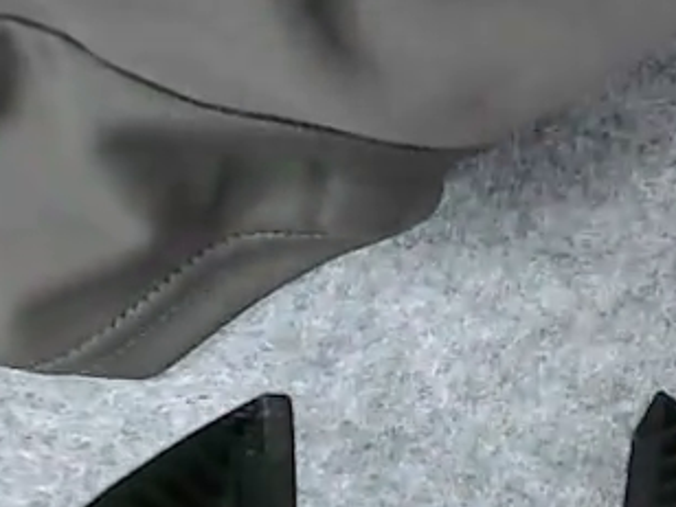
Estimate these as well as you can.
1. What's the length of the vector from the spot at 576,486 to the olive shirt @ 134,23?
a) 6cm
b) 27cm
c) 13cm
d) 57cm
c) 13cm
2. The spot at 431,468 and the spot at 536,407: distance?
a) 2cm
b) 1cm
a) 2cm
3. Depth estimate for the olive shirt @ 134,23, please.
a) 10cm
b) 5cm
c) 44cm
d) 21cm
a) 10cm
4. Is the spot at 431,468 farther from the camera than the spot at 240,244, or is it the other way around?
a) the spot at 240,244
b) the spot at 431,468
b) the spot at 431,468
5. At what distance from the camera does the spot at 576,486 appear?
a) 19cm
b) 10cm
a) 19cm
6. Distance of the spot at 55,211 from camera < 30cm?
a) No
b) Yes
b) Yes
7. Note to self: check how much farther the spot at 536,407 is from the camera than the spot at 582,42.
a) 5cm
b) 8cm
b) 8cm
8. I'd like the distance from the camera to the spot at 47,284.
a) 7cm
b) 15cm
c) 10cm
b) 15cm
